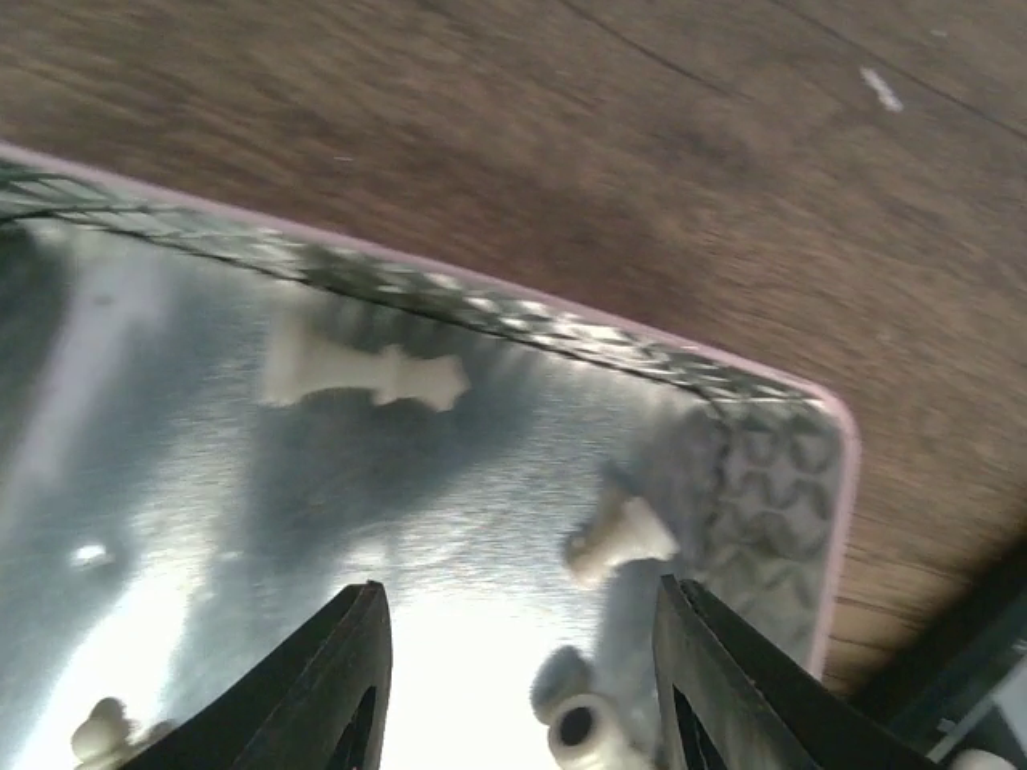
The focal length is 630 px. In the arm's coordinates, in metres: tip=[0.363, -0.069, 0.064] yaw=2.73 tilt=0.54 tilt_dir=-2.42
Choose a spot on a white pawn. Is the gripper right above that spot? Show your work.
White pawn: pixel (626, 533)
Spot straight below the gripper: (467, 550)
Error right in the image ≈ 0.040 m
Error up in the image ≈ 0.002 m
Image right, in the arm's axes = (cos(yaw), sin(yaw)) = (cos(2.73), sin(2.73)) = (-0.916, 0.400)
Image up, in the arm's axes = (-sin(yaw), cos(yaw)) = (-0.400, -0.916)
Move = error right * image right + error up * image up = 0.040 * (-0.916, 0.400) + 0.002 * (-0.400, -0.916) = (-0.037, 0.014) m
New position = tip + move = (0.363, -0.069) + (-0.037, 0.014) = (0.326, -0.055) m
Length of the move = sqrt((-0.037)^2 + 0.014^2) = 0.040 m
Lined up (within 0.02 m)? 0.040 >= 0.02, so no
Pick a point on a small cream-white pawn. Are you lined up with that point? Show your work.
Small cream-white pawn: pixel (101, 737)
Spot straight below the gripper: (467, 550)
Error right in the image ≈ -0.076 m
Error up in the image ≈ -0.034 m
Image right, in the arm's axes = (cos(yaw), sin(yaw)) = (cos(2.73), sin(2.73)) = (-0.916, 0.400)
Image up, in the arm's axes = (-sin(yaw), cos(yaw)) = (-0.400, -0.916)
Move = error right * image right + error up * image up = -0.076 * (-0.916, 0.400) + (-0.034) * (-0.400, -0.916) = (0.083, 0.001) m
New position = tip + move = (0.363, -0.069) + (0.083, 0.001) = (0.446, -0.068) m
Length of the move = sqrt(0.083^2 + 0.001^2) = 0.083 m
Lined up (within 0.02 m)? 0.083 >= 0.02, so no
